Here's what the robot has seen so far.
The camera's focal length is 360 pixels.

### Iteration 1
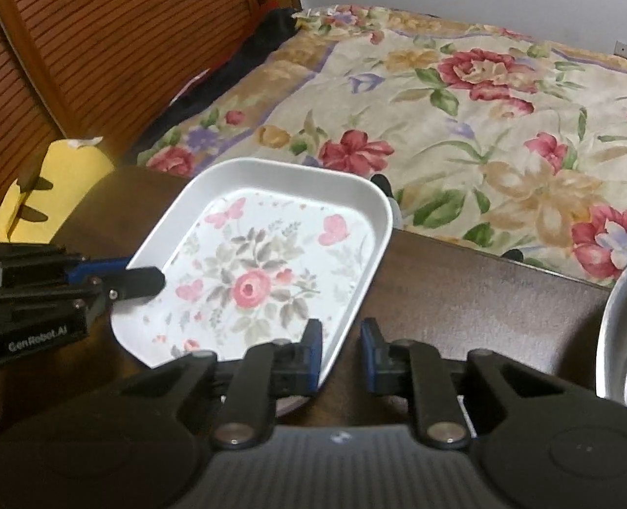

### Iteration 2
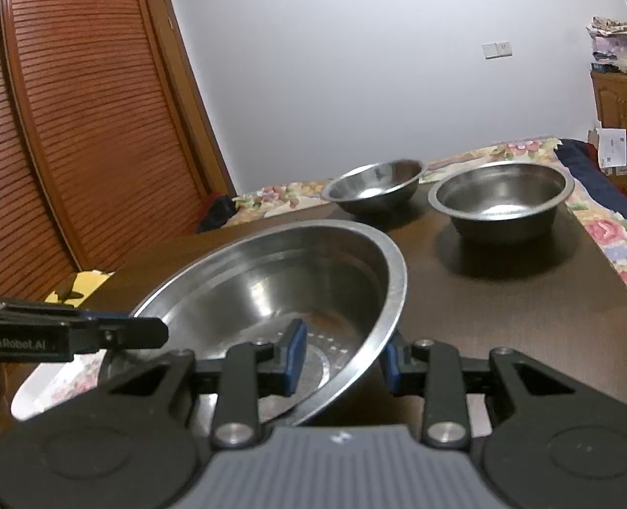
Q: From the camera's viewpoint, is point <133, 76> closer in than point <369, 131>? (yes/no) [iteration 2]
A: Yes
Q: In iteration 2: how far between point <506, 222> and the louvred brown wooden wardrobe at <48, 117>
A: Roughly 120.1 cm

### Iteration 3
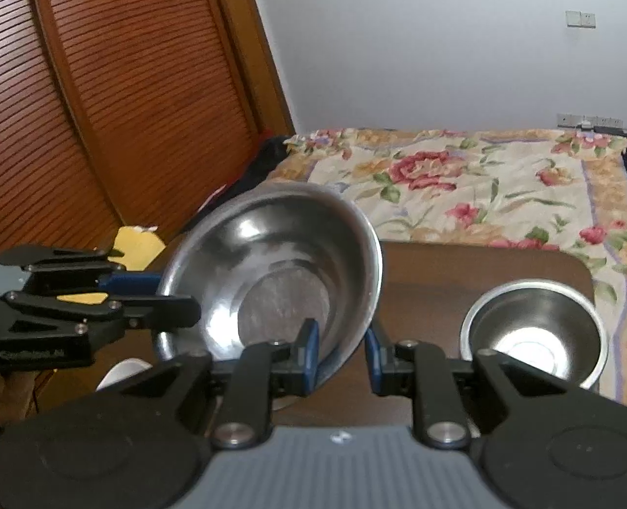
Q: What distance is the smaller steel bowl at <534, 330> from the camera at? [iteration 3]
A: Roughly 27.9 cm
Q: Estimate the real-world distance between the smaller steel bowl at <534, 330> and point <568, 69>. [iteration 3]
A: Roughly 189.7 cm

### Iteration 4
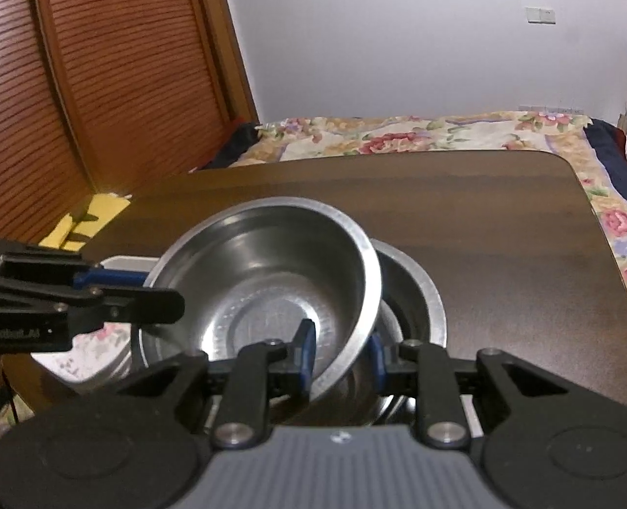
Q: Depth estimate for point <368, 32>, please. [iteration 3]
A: Roughly 180.9 cm
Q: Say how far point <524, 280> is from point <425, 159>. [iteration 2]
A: Roughly 202.1 cm
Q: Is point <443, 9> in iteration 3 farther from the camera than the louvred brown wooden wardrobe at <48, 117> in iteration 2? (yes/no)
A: Yes
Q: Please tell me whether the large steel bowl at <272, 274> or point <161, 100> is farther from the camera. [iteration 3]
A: Point <161, 100>
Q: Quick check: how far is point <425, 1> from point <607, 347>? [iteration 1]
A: Roughly 191.3 cm
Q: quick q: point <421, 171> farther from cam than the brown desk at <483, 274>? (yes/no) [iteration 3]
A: Yes
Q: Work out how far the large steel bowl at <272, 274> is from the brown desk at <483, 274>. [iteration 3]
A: Roughly 25.9 cm
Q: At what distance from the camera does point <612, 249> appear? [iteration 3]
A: Roughly 62.1 cm
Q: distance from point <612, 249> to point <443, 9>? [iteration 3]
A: Roughly 158.4 cm
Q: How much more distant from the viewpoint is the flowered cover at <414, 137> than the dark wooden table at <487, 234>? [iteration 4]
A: Roughly 95.6 cm
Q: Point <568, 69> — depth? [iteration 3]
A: Roughly 137.2 cm
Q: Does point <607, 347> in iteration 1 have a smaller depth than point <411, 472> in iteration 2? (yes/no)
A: No
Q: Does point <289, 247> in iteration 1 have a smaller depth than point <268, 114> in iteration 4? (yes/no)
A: Yes
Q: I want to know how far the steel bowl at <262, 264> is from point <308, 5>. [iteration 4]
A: Roughly 223.4 cm
